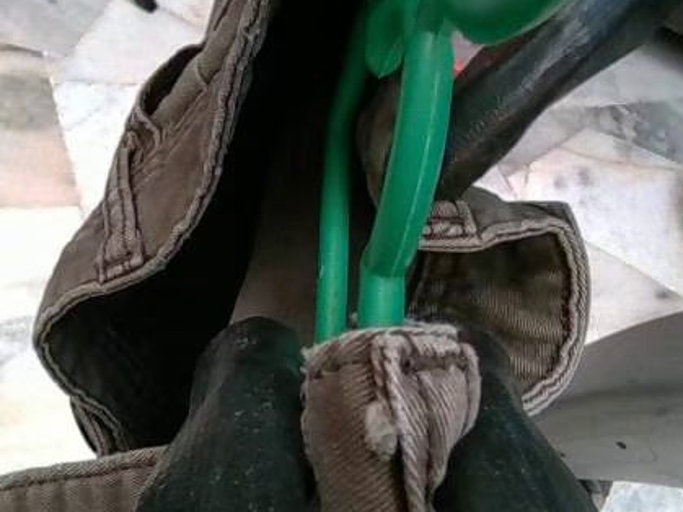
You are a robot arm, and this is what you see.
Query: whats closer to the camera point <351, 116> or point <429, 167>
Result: Point <429, 167> is nearer.
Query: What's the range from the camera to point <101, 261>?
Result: Close to 11.5 cm.
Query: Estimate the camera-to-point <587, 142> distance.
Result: Depth: 114.7 cm.
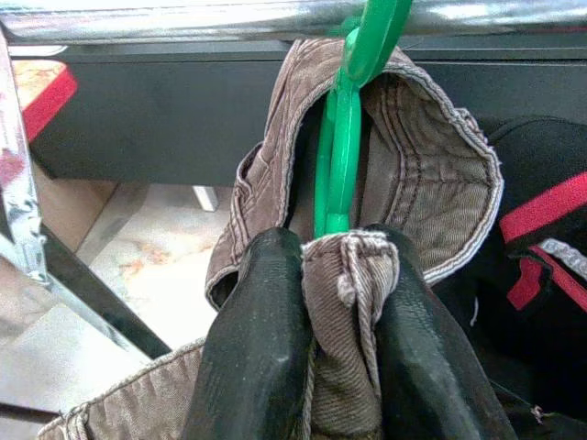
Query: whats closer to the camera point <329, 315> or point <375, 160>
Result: Point <329, 315> is nearer.
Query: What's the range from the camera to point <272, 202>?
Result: Close to 12.2 cm.
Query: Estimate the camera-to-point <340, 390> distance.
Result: Depth: 6.0 cm.
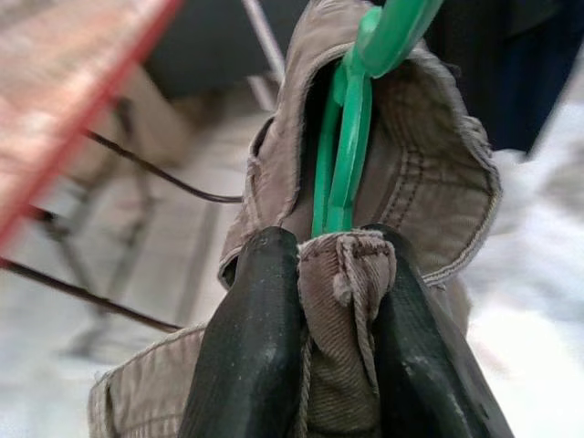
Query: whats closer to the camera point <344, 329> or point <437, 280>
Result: Point <344, 329> is nearer.
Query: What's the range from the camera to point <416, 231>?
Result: Close to 11.2 cm.
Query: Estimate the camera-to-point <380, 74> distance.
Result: Depth: 7.8 cm.
